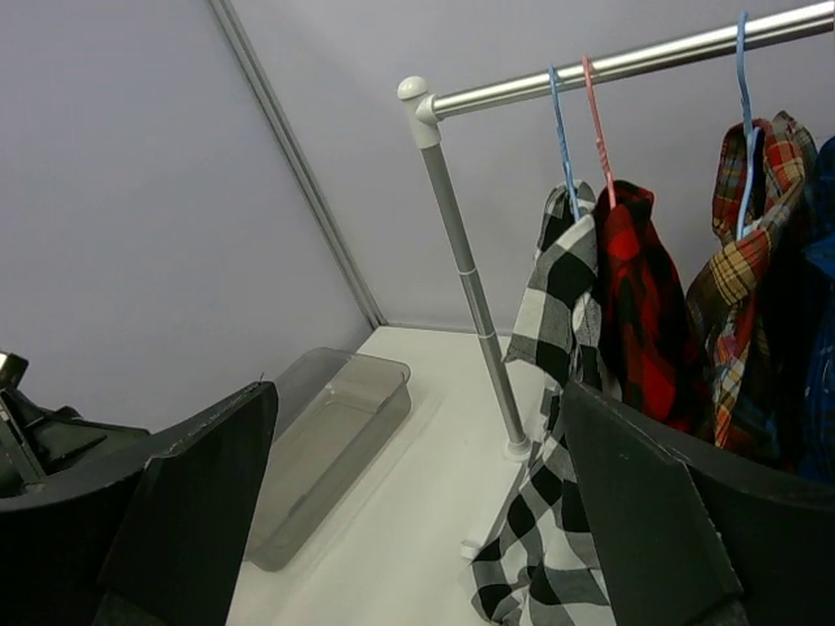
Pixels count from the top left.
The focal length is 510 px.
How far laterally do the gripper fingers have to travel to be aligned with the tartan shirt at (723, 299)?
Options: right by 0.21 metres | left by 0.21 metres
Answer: right by 0.21 metres
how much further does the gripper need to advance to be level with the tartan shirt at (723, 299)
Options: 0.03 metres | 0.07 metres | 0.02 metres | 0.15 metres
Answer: 0.15 metres
